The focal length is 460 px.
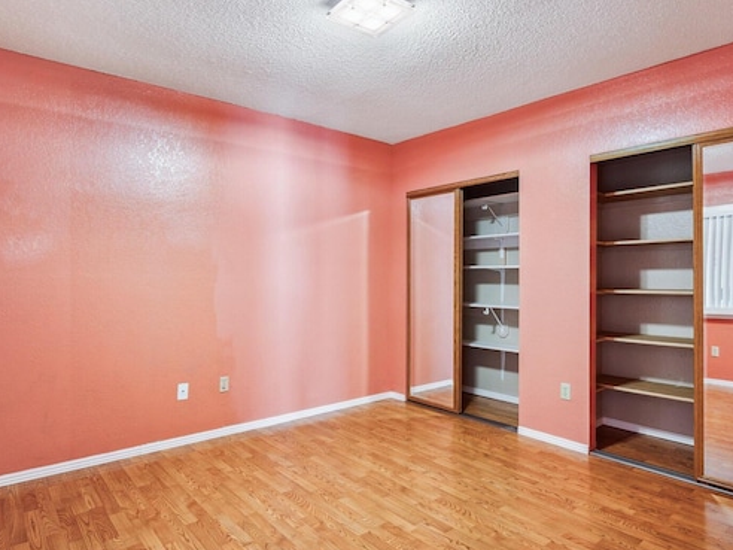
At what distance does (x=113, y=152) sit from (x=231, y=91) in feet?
3.14

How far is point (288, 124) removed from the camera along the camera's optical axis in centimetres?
413

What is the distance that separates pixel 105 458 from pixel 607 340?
3719 millimetres

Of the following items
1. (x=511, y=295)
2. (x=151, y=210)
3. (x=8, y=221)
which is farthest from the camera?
(x=511, y=295)

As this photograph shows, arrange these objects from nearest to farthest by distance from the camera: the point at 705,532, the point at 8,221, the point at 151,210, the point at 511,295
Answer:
the point at 705,532
the point at 8,221
the point at 151,210
the point at 511,295

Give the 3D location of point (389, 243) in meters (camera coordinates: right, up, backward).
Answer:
(0.25, 0.33, -4.96)

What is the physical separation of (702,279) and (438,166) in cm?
238

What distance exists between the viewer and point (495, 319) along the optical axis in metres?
4.71

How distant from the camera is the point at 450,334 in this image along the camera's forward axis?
4.64 meters

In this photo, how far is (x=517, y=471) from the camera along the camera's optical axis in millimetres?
3060

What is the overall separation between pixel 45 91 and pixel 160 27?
0.98m

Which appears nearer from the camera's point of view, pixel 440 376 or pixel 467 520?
pixel 467 520

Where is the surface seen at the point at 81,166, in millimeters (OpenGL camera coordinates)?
(-1906, 725, -3084)

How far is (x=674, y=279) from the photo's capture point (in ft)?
11.1

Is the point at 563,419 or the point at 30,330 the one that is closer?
the point at 30,330

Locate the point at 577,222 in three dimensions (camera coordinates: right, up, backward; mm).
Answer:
(1577, 389, -3476)

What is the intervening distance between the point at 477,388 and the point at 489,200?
1949mm

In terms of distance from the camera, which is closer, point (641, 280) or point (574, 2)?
point (574, 2)

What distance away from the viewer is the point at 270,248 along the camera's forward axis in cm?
400

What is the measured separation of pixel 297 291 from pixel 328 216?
0.79 meters

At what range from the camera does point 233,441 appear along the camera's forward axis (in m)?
3.57

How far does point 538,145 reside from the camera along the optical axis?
3.70 m

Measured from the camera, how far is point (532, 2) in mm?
2402
